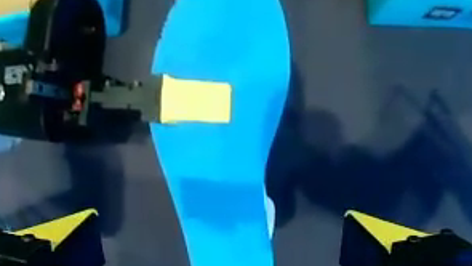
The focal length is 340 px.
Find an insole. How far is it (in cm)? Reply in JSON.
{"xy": [223, 36], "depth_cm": 21.1}
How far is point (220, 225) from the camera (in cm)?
20.7
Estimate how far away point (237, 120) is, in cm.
20.0
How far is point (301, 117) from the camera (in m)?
0.496
